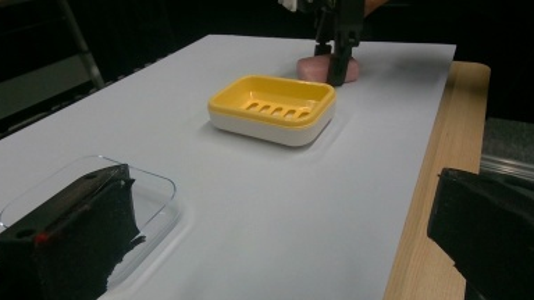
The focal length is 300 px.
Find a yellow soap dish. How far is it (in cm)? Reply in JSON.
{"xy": [269, 118], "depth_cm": 30.3}
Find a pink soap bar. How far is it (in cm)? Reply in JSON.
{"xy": [313, 65], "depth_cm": 41.2}
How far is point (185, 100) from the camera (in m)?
0.443
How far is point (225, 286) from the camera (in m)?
0.203
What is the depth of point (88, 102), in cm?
48.6
